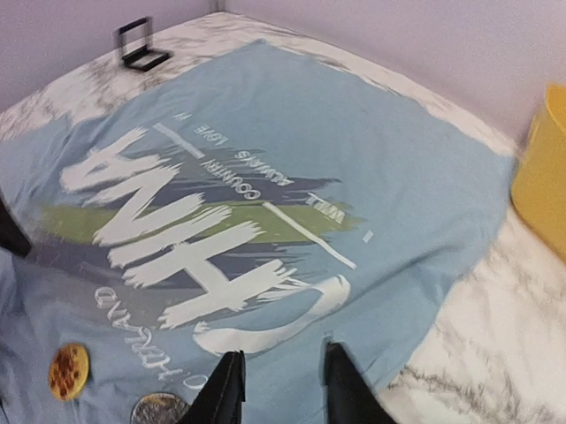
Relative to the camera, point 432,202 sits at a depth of 28 centimetres.
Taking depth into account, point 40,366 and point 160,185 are 20 centimetres apart.
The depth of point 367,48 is 49 centimetres.
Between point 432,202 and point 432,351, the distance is 15 centimetres.
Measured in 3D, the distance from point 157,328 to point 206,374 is 5 centimetres.
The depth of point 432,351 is 19 centimetres.
